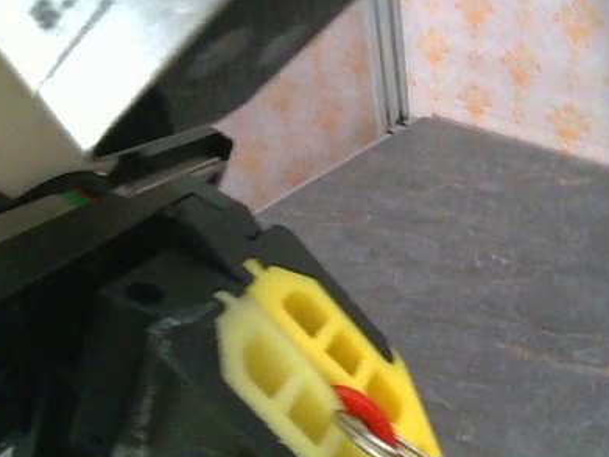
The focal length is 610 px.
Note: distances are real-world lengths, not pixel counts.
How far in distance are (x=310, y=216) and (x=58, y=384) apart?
639 mm

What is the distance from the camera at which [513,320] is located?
53.9cm

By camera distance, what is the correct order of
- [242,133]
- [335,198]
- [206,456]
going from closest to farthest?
[206,456], [335,198], [242,133]

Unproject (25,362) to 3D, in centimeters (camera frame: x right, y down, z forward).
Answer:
(-4.4, 2.1, 9.7)

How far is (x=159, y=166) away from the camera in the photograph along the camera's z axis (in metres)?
0.137

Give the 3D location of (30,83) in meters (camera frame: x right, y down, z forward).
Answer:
(-0.033, -0.017, 0.075)

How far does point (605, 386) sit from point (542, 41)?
436mm

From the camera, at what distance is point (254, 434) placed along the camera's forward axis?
0.092 m

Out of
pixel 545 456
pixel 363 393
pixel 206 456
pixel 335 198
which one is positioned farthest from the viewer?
pixel 335 198

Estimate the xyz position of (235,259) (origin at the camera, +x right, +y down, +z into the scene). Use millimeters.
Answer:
(-13, 6, 116)

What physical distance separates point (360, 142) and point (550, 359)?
54.1cm

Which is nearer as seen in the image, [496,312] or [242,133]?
[496,312]

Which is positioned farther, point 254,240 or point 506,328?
point 506,328

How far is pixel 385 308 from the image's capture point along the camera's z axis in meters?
0.584

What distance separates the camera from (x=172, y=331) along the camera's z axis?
0.311 feet

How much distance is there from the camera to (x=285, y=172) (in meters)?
0.888

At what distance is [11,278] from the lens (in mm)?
85

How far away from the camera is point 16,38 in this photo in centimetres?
7.6

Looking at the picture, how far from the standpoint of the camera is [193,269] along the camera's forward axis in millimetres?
113

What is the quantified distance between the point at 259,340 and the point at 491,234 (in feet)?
1.906

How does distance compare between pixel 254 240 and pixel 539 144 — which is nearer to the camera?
pixel 254 240

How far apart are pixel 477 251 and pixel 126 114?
0.591 meters

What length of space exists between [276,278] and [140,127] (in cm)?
5.1
